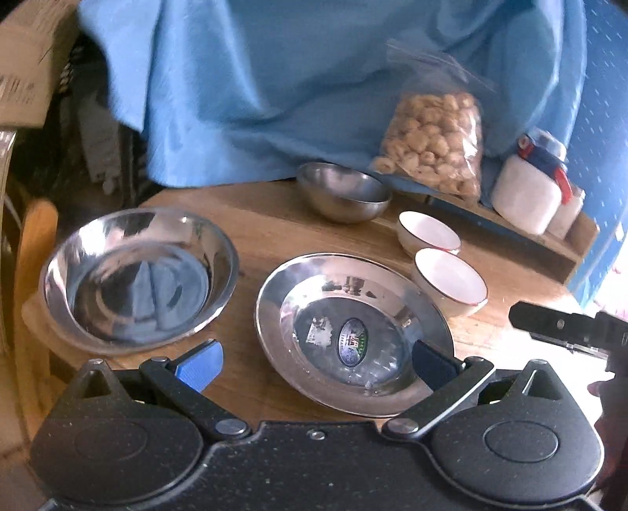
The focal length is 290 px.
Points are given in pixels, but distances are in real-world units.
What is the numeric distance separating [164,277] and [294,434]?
0.20m

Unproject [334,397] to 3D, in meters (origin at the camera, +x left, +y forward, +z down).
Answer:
(-0.010, 0.161, 0.075)

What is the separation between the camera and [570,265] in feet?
1.33

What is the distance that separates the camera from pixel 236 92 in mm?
335

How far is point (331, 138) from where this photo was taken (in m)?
0.42

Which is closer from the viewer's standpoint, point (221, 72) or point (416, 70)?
point (221, 72)

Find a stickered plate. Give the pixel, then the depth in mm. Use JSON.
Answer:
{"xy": [353, 334], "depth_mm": 229}

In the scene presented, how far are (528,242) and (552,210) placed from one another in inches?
8.30

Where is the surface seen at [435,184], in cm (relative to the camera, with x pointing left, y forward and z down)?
(-15.9, 36.3, -11.5)

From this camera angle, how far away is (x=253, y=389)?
17.3 cm

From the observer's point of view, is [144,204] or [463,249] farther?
[463,249]

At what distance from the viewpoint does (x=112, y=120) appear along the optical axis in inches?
12.45

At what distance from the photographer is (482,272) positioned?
14.39 inches

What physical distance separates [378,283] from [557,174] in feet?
1.06

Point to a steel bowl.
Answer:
(343, 194)

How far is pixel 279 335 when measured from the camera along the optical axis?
0.628 feet

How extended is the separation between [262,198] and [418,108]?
24.2 centimetres

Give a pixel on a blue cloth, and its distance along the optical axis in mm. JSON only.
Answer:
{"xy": [274, 98], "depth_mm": 373}

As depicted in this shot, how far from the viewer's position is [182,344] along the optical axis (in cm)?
18.2

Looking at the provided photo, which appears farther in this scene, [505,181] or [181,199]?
[505,181]
